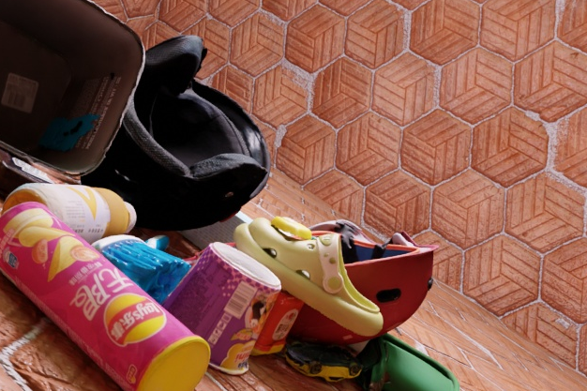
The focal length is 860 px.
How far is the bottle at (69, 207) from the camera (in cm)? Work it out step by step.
Endpoints: (16, 187), (132, 229)
Physical size ≈ 12.7 cm
Size in pixels = √((132 − 16)² + (229 − 187)²) = 123 px
Depth = focal length × physical size ÷ size in pixels = 860 × 12.7 ÷ 123 = 88.8 cm
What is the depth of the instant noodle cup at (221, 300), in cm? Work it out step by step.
Endpoints: (273, 273), (210, 367)
Physical size ≈ 11.3 cm
Size in pixels = √((273 − 210)² + (367 − 273)²) = 113 px
Depth = focal length × physical size ÷ size in pixels = 860 × 11.3 ÷ 113 = 86.0 cm
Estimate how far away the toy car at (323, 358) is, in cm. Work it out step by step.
Endpoints: (284, 355), (361, 369)
Physical size ≈ 9.2 cm
Size in pixels = √((361 − 284)² + (369 − 355)²) = 78 px
Depth = focal length × physical size ÷ size in pixels = 860 × 9.2 ÷ 78 = 101.4 cm
